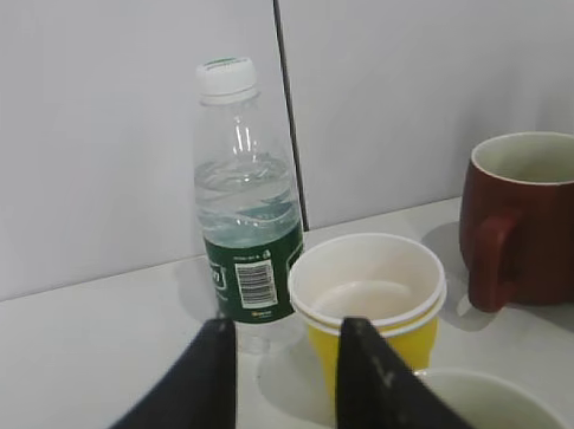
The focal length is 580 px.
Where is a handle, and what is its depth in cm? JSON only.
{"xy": [490, 290], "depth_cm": 32.7}
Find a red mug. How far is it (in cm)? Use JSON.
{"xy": [537, 212], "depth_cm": 32.5}
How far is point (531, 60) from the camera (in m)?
0.463
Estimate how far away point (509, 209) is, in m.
0.331
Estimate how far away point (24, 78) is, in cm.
38.2
